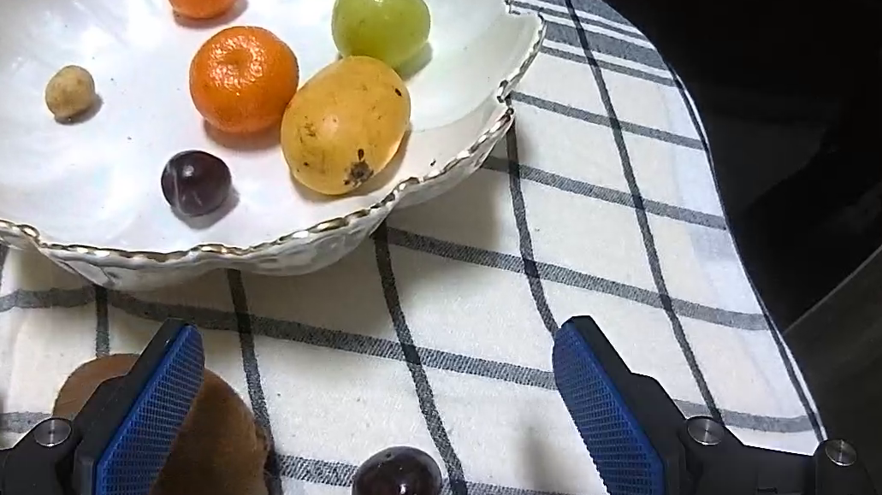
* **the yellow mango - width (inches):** 1.9
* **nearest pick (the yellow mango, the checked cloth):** yellow mango
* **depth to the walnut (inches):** 8.8
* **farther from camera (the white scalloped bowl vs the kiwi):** white scalloped bowl
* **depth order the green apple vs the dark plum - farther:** green apple
